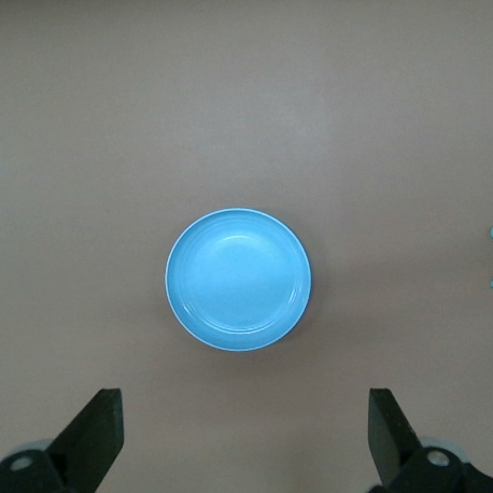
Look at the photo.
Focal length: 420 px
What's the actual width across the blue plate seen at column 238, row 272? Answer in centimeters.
19.7 centimeters
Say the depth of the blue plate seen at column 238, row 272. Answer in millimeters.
583 millimeters
